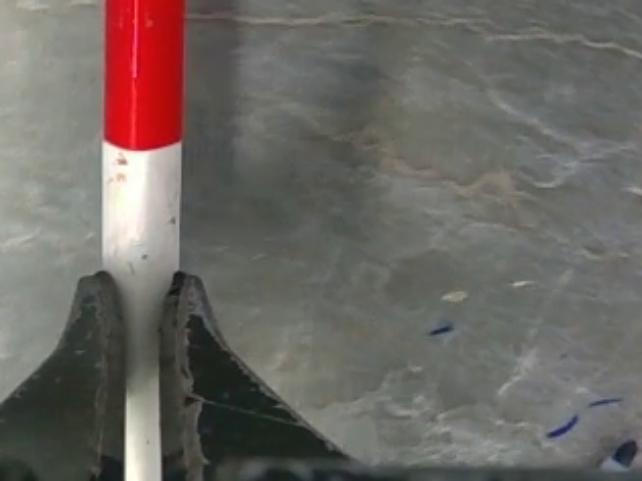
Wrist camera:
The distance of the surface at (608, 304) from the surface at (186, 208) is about 80mm.
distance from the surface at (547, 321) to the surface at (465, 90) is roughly 47mm
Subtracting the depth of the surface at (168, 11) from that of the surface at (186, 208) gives 39mm.
